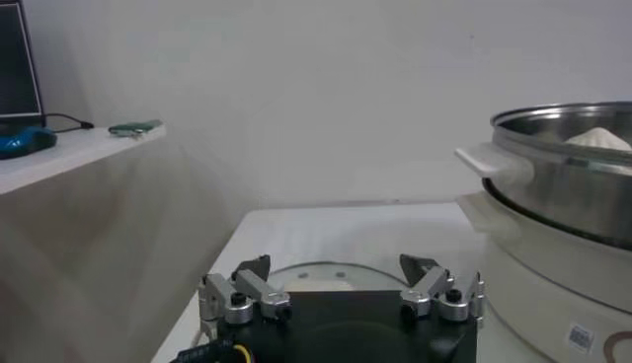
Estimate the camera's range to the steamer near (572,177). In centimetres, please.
~24.9cm
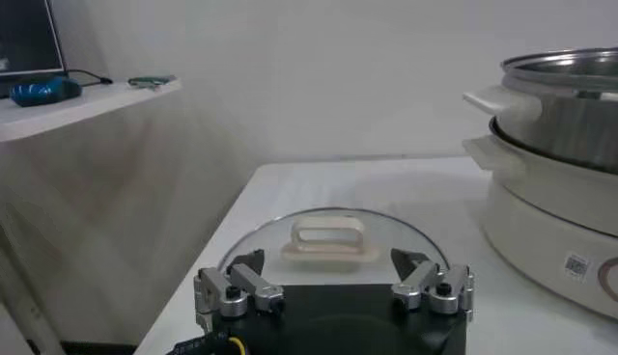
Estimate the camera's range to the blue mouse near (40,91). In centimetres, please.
~40.9cm
